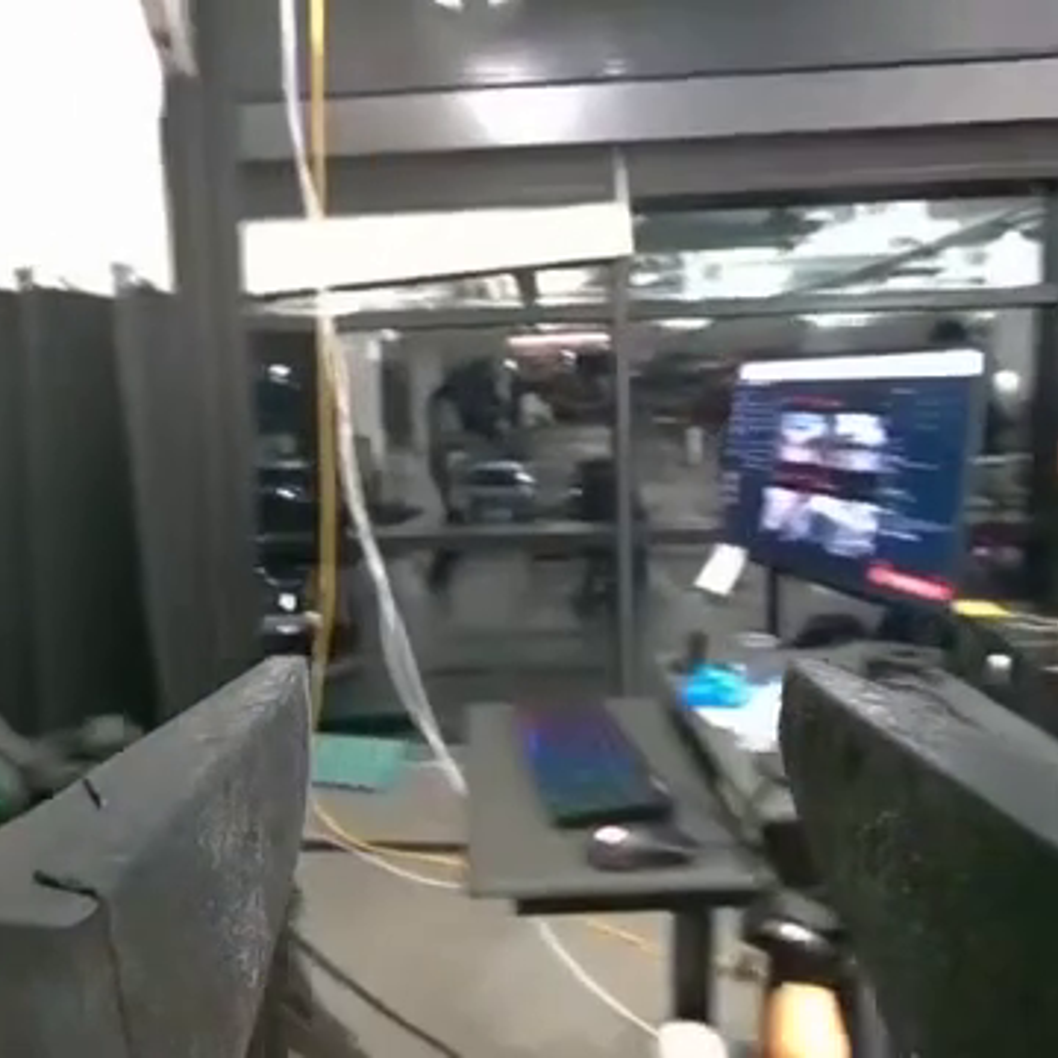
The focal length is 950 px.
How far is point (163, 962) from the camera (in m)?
0.067
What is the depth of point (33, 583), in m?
2.518
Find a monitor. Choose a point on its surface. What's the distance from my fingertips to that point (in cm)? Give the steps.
Where the fingertips would meet: at (563, 690), depth ≈ 10.9 cm
Monitor: at (853, 427), depth ≈ 122.0 cm
Forward = object depth - fingertip depth = 122.0 - 10.9 = 111.1 cm
Right of the fingertips ≈ 48.1 cm
Down from the fingertips ≈ -14.8 cm
Straight-line distance = √(forward² + right² + down²) = √(111.1² + 48.1² + (-14.8)²) = 122.0 cm
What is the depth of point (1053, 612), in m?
2.487
